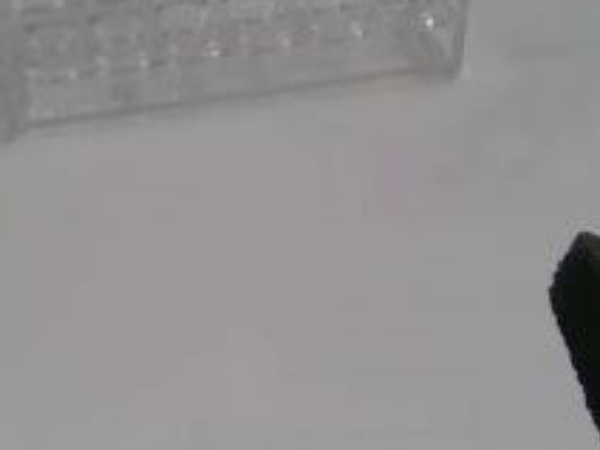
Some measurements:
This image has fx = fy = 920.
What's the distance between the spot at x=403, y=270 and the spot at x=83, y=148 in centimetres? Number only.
17.5
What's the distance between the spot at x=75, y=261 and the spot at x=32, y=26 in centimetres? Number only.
13.8
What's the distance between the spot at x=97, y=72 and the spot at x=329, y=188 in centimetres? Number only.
13.9
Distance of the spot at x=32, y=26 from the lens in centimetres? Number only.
45.0
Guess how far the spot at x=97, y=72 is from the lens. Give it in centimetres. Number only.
46.7
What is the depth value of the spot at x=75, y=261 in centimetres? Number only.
38.4
